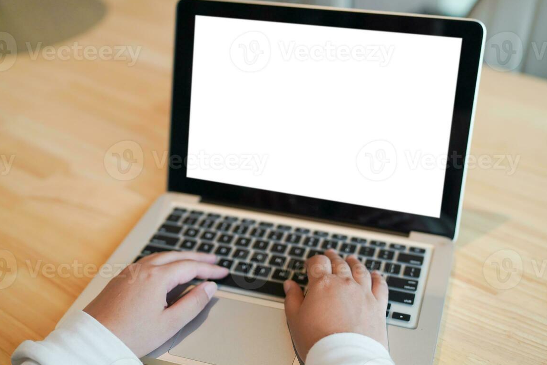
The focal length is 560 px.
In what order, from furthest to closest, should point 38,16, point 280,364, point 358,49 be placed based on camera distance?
point 38,16, point 358,49, point 280,364

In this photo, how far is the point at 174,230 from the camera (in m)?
0.69

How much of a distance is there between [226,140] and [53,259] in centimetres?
26

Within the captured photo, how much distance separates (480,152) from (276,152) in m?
0.37

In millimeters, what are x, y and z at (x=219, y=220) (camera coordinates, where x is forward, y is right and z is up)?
(699, -68, -48)

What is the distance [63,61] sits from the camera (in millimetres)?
1179

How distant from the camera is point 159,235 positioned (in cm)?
69

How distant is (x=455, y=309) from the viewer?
62 cm

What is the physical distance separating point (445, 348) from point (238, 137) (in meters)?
0.35

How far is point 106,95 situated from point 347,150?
1.89 ft

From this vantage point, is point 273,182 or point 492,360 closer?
point 492,360

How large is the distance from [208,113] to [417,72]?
0.86ft

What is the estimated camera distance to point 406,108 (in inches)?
25.2

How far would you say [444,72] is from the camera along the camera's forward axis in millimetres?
618

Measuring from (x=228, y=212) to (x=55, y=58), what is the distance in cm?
69

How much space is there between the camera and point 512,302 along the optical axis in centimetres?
62

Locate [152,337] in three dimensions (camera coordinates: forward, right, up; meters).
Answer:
(0.54, -0.12, -0.15)

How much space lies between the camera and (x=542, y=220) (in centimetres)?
74

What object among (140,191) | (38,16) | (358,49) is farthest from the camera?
(38,16)

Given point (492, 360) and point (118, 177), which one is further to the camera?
point (118, 177)

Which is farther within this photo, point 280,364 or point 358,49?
point 358,49

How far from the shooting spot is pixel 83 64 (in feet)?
3.82

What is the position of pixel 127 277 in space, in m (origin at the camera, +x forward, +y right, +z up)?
(0.60, -0.16, -0.10)
